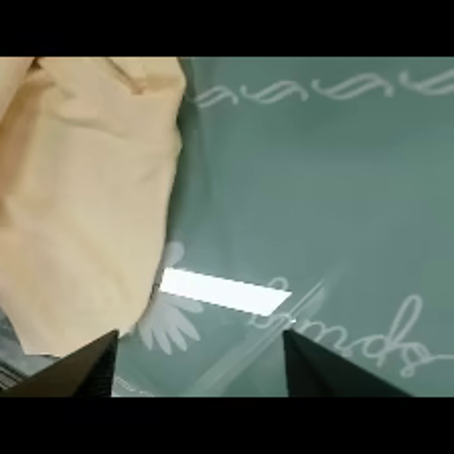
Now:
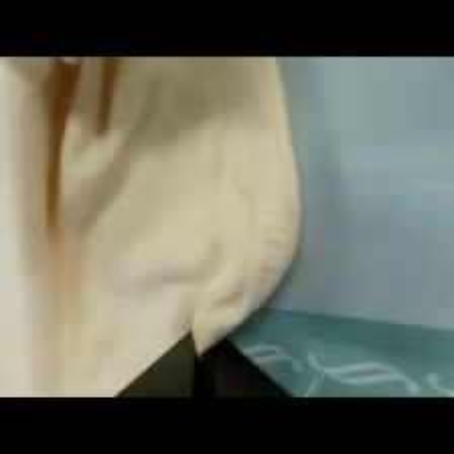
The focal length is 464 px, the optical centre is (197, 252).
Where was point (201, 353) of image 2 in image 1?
moved
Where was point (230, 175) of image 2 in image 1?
out of view
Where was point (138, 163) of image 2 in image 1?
out of view
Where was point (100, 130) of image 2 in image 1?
out of view
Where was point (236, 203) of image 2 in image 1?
out of view
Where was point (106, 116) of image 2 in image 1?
out of view
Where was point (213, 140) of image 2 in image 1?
out of view
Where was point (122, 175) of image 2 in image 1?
out of view
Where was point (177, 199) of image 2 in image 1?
out of view
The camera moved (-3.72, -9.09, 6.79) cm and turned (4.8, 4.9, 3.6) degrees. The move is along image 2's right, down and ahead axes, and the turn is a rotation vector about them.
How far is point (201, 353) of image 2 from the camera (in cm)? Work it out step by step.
Same point in image 1: it moved, so can't triangulate
Estimated depth ≈ 16.2 cm
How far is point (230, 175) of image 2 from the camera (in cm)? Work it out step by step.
Same point in image 1: out of view, so can't triangulate
Estimated depth ≈ 14.6 cm
